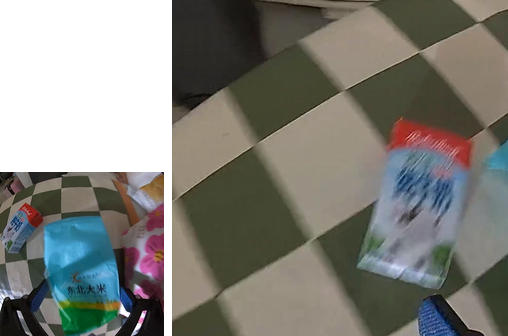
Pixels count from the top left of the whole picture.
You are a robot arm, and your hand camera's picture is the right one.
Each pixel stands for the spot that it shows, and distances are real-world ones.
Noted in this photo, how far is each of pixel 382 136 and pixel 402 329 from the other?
0.133m

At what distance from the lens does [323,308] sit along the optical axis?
0.187 meters

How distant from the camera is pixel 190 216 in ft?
0.703

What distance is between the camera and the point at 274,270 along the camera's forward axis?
198 millimetres

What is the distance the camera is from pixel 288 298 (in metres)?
0.191

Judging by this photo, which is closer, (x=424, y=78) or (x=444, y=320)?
(x=444, y=320)

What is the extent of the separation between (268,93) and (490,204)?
190mm

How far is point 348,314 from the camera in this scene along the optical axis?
185mm

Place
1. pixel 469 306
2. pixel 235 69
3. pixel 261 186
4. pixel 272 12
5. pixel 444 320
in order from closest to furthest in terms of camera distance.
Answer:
pixel 444 320 < pixel 469 306 < pixel 261 186 < pixel 272 12 < pixel 235 69

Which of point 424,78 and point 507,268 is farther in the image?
point 424,78

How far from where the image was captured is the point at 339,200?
0.694 ft

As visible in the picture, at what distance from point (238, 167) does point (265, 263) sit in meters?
0.075

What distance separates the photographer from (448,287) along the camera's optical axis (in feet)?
0.618

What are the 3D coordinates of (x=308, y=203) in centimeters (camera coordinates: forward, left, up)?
(21.2, 2.1, -2.4)

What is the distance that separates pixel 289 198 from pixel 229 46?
779 millimetres

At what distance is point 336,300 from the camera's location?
18.9 cm

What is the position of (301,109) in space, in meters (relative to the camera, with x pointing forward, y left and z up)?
(0.238, 0.029, 0.045)

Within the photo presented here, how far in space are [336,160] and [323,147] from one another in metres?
0.014

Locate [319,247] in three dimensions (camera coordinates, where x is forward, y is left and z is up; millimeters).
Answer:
(202, 13, -52)

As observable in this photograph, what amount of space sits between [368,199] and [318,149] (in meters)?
0.051

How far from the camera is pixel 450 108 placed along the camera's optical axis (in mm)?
232

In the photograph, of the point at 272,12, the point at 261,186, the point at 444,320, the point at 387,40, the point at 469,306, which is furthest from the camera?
the point at 272,12
